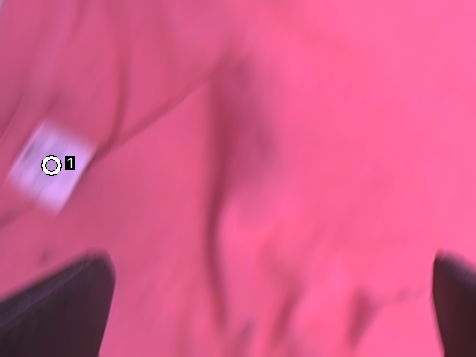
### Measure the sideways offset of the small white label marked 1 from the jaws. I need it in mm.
Left by 98 mm

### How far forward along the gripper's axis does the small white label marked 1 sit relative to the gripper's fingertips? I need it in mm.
About 80 mm

